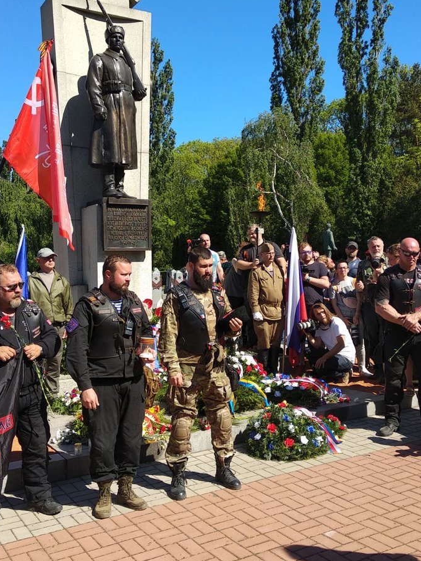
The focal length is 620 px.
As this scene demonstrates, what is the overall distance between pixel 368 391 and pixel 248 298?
2.07 m

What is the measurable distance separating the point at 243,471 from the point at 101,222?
404cm

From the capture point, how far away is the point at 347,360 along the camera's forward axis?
8.73 metres

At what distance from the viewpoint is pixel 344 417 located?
24.8 feet

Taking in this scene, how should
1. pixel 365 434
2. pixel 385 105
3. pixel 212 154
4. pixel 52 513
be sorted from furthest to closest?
1. pixel 212 154
2. pixel 385 105
3. pixel 365 434
4. pixel 52 513

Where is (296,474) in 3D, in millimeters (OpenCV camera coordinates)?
(795, 1800, 5840)

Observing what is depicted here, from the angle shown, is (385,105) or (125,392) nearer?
(125,392)

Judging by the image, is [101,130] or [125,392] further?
[101,130]

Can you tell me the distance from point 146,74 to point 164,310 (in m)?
5.26

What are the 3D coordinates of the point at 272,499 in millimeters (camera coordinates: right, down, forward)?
(517, 1820, 5254)

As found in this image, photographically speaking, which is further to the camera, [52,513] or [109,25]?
[109,25]

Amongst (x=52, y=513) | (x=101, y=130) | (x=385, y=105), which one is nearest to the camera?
(x=52, y=513)

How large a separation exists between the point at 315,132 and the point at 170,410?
33908mm

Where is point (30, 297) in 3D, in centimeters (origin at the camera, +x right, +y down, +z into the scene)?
(-223, 20, 775)

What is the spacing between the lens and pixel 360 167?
3511 centimetres

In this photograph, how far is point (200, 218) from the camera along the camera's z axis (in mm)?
53326

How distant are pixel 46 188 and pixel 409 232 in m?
31.6

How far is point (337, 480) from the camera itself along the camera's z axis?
5667mm

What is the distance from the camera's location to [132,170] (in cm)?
924

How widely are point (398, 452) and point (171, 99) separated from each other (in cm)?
3383

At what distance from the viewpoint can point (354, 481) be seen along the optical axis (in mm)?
5619

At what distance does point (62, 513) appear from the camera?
16.5ft

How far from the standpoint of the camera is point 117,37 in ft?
27.7
